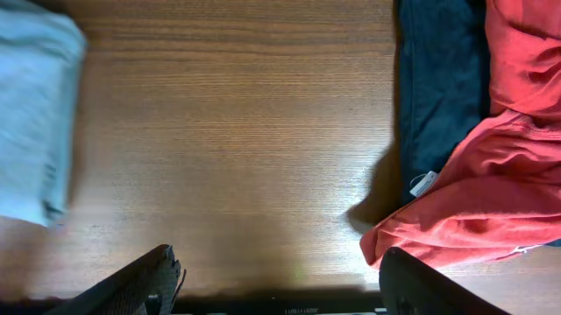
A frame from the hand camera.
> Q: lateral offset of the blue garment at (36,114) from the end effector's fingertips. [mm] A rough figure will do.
left 237 mm
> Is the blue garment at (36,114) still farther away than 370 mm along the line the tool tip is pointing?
nope
